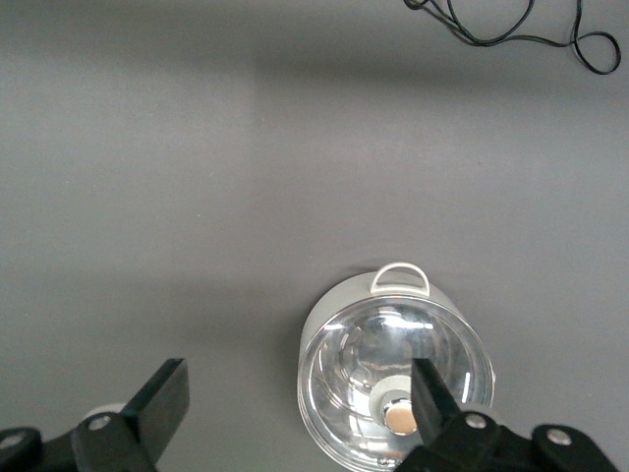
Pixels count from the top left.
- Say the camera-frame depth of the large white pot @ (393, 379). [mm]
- ~431 mm
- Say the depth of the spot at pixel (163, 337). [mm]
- ~605 mm
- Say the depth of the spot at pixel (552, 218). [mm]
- ~565 mm
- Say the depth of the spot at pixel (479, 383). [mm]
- ~488 mm
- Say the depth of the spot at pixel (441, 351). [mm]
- ~530 mm
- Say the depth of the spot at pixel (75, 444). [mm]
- ~97 mm
